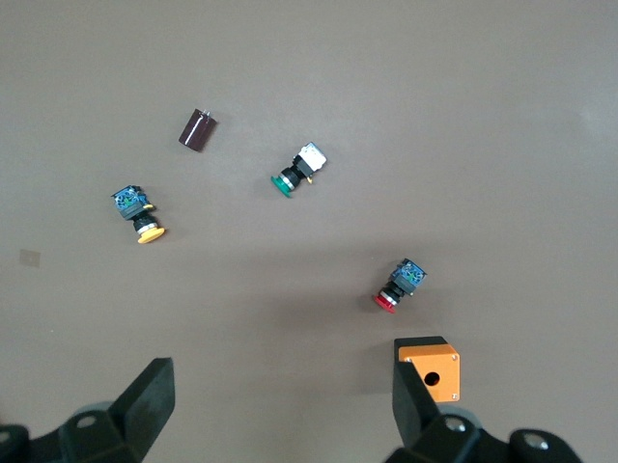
What's the camera depth reading for the point at column 478, row 432? Reply in plain English.
Looks like 0.103 m.

what is distance between the point at column 85, row 340 and the point at column 117, row 53
Reply in plain English.
Looks like 0.429 m.

Find the depth of the point at column 372, row 191. Reply in plain English.
It's 0.547 m away.

what depth is the point at column 14, row 339 at
Reply in plain English.
0.572 m or so.

How far away does the point at column 85, row 340 sit from the point where this was shot? Reply in plain English.
0.574 m or so.

In this picture, how far from the camera is the point at column 215, row 65? Reply in plain English.
Looks like 0.522 m.

What's the distance to the point at column 117, row 53 from the camera position? Reply in plain English.
Looks like 0.519 m.

Find the distance between the point at column 568, row 258 and the camera. Reply in plain English.
0.562 m, roughly.

